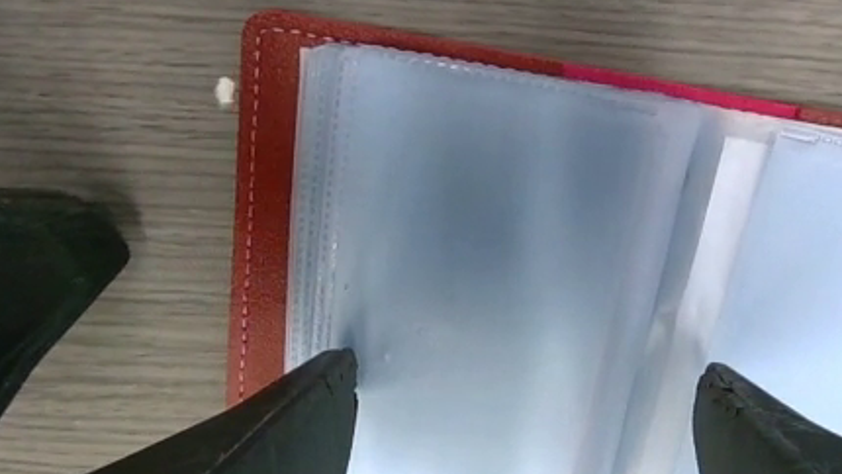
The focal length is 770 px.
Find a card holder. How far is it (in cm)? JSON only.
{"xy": [486, 210], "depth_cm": 14.3}
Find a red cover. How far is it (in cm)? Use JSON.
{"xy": [279, 34], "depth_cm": 14.1}
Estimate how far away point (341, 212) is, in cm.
14.5
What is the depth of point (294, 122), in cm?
14.4
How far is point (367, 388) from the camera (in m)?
0.16
